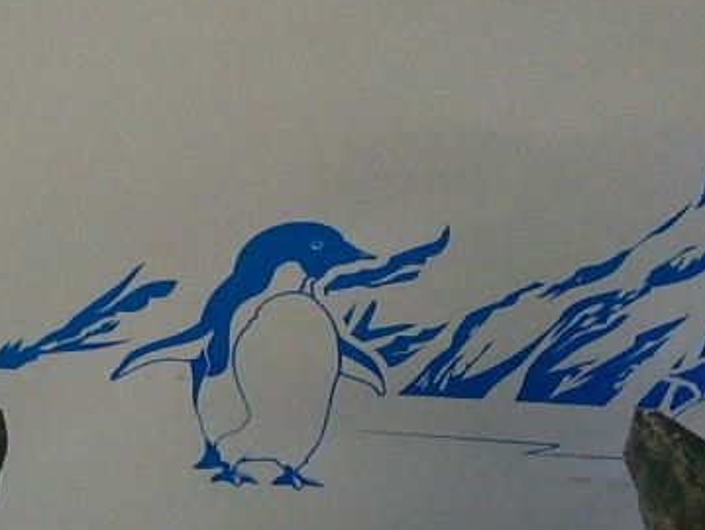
Operator: What's the distance from my viewpoint to point (16, 391) (cm)? Round it. Say it as you would aloud.
Robot: Twenty-eight centimetres.
Operator: Would point (348, 207) be more than 40 centimetres from the camera in this shot? Yes or no?
Robot: No.
Operator: How far is point (236, 152) away from point (342, 381) (cm)? Round it. Say it as you would aloud.
Robot: Ten centimetres.
Operator: What's the camera depth reading for point (436, 209) (cm)? Round it. Say it as you would aloud.
Robot: Twenty-five centimetres.
Operator: Between point (342, 381) and point (236, 152), which is at greater depth?
Robot: Point (342, 381).
Operator: dist point (348, 207) to point (16, 391) (cm)? Round it. Say it as you would aloud.
Robot: Fifteen centimetres.
